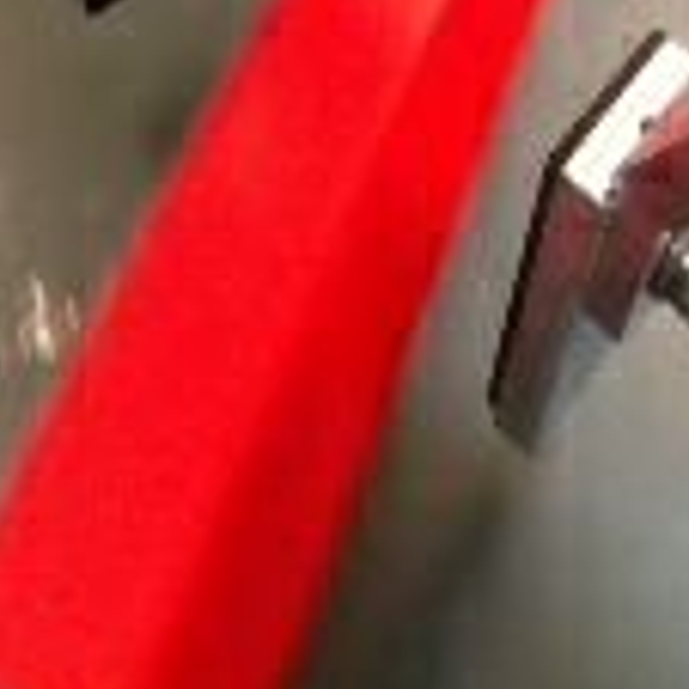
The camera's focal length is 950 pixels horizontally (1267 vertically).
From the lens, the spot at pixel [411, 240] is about thirteen centimetres away.
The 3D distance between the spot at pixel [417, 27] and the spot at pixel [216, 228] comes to four centimetres.
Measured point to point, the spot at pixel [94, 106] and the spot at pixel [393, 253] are seven centimetres apart.
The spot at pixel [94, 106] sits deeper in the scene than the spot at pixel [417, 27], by four centimetres.
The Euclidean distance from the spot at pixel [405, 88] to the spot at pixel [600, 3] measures eight centimetres.
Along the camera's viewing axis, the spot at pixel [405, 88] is thirteen centimetres out.
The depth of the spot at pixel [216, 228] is twelve centimetres.
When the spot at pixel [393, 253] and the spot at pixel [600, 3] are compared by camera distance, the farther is the spot at pixel [600, 3].
